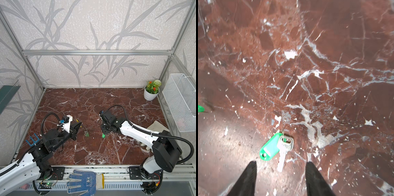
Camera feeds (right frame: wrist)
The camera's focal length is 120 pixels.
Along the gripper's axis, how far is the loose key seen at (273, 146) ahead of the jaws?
2.8in more.
